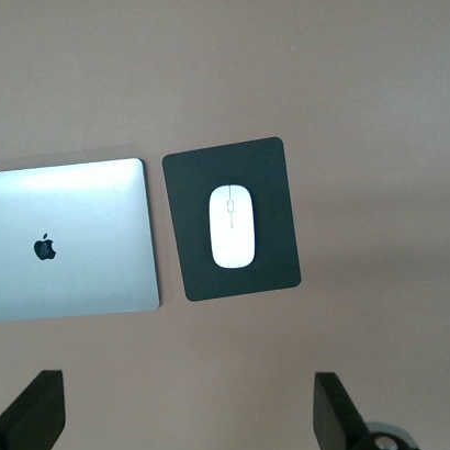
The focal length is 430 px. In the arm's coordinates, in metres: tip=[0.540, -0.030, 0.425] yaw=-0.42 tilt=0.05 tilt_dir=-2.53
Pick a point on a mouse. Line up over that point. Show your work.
Mouse: pixel (232, 233)
Spot straight below the gripper: (216, 238)
Error right in the image: about 0.021 m
Error up in the image: about 0.006 m
Image right, in the arm's axes = (cos(yaw), sin(yaw)) = (cos(-0.42), sin(-0.42)) = (0.913, -0.408)
Image up, in the arm's axes = (-sin(yaw), cos(yaw)) = (0.408, 0.913)
Move = error right * image right + error up * image up = 0.021 * (0.913, -0.408) + 0.006 * (0.408, 0.913) = (0.022, -0.003) m
Goal = tip + move = (0.540, -0.030) + (0.022, -0.003) = (0.562, -0.033) m
Length of the move = sqrt(0.022^2 + (-0.003)^2) = 0.022 m
Lined up before moving (within 0.02 m)? 0.022 >= 0.02, so no
